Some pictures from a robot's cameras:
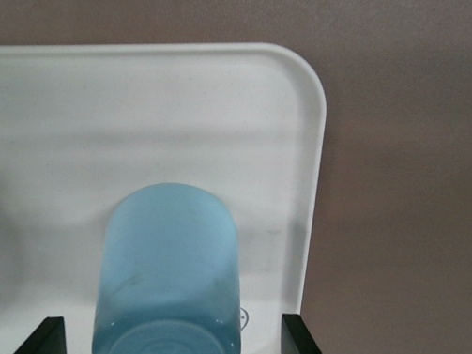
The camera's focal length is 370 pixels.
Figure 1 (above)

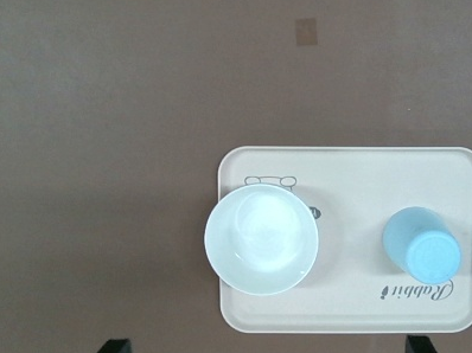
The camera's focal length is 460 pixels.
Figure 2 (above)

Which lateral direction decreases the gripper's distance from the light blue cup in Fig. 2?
right
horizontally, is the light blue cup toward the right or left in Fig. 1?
left
